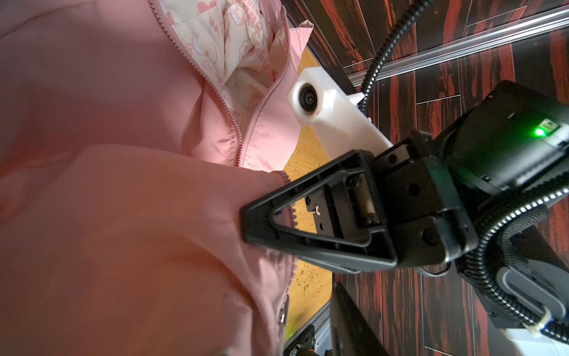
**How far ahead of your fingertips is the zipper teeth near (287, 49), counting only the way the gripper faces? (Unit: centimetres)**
Roughly 28 cm

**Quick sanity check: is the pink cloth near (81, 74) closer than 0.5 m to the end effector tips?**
Yes

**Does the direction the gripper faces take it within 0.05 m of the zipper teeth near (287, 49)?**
No

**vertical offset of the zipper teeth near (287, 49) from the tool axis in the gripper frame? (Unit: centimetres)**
Up 12 cm

